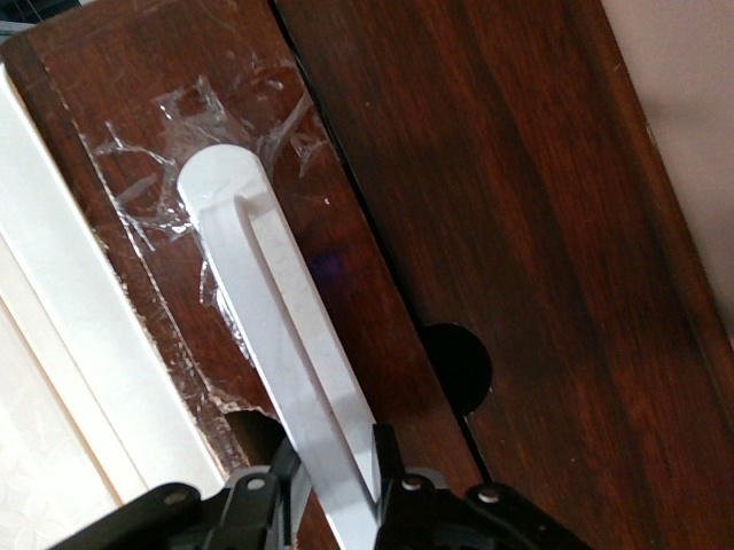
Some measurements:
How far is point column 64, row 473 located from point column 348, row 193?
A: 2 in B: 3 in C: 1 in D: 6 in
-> D
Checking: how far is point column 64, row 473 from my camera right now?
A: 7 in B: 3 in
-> A
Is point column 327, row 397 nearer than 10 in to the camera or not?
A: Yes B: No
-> A
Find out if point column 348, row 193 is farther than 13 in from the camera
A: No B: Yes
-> A
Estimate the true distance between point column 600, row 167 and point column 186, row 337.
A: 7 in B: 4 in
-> A
